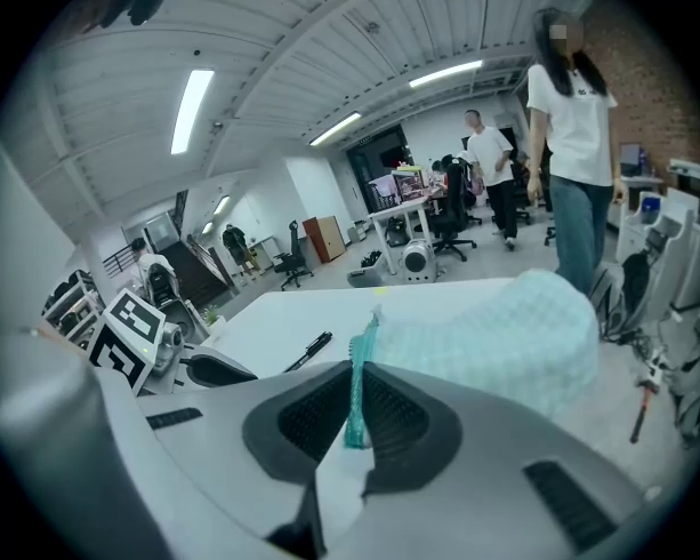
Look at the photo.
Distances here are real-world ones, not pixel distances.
For the log: distance between pixel 264,172 and pixel 326,184? Reply in plain English.
Answer:
distance from pixel 264,172 to pixel 326,184 is roughly 4.8 ft
Is pixel 512,205 at a shallower depth than pixel 254,194? (Y/N)
Answer:
Y
Work out how much farther pixel 307,190 lies from the camera than pixel 493,141 does. Reply in plain English.
Answer:
Depth-wise, pixel 307,190 exceeds pixel 493,141 by 7.4 ft.
Estimate depth: pixel 326,184. Reply in plain English.
Answer:
Pixel 326,184 is at a depth of 12.7 ft.
For this image, determine the depth of pixel 264,172. Reply in plain English.
Answer:
Pixel 264,172 appears at a camera distance of 11.0 ft.
How much is the distance from pixel 512,205 to pixel 307,190? Reply in plain English.
Answer:
distance from pixel 512,205 to pixel 307,190 is roughly 11.7 ft
how far away is pixel 316,269 from the camera in this shot
Reply in plain English.
Answer:
The depth of pixel 316,269 is 11.8 ft.
What's the 3D distance pixel 254,194 to pixel 316,269? Reply in plain English.
Answer:
Pixel 316,269 lies at a distance from pixel 254,194 of about 8.6 ft.
